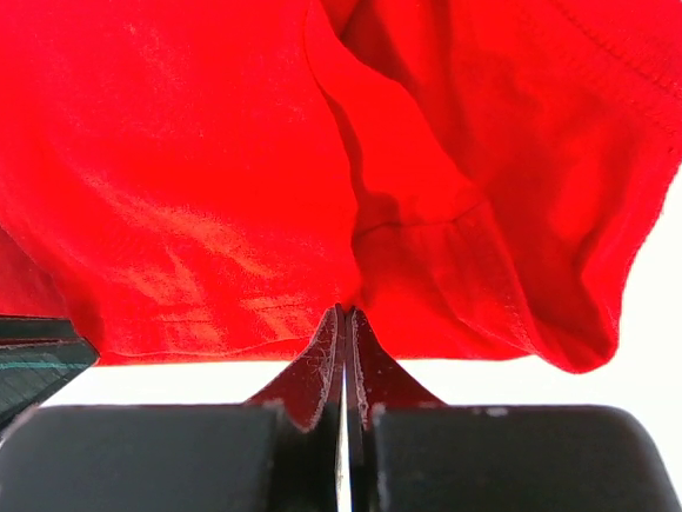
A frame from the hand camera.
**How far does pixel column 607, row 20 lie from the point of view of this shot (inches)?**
4.3 inches

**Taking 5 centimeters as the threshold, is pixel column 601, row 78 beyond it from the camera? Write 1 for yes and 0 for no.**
1

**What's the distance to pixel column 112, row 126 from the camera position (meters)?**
0.165 meters

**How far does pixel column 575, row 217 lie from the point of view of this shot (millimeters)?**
127 millimeters

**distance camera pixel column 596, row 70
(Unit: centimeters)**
11.2 centimeters

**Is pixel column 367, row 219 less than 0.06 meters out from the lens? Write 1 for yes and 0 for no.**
0

